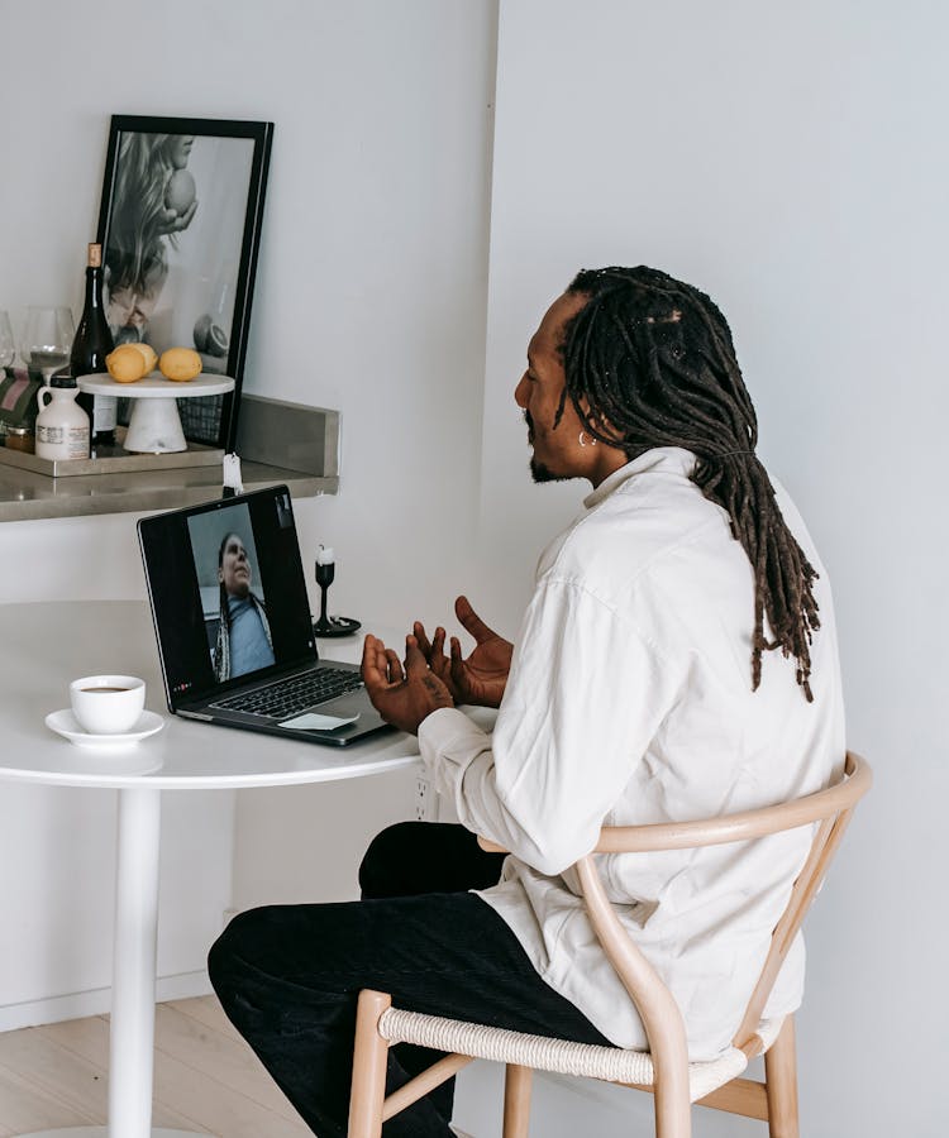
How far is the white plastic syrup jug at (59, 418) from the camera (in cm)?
280.3
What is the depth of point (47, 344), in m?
3.068
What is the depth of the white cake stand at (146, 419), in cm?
288.5
